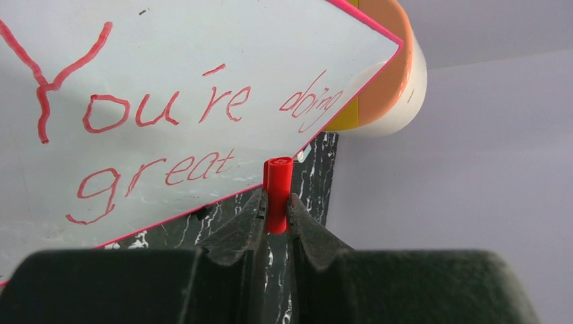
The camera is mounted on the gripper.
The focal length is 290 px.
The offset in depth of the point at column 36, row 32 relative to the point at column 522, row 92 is -53 centimeters.
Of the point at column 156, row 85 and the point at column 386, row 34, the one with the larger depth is the point at column 386, row 34.
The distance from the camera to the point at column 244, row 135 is 28 centimeters.
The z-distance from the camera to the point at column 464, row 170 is 65 centimeters.
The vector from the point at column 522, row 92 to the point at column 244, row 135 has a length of 67 centimeters.
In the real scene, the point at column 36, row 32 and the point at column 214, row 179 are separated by 24 centimeters, point to point.
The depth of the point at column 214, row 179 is 33 centimeters.
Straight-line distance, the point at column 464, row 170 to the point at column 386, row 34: 49 centimeters.
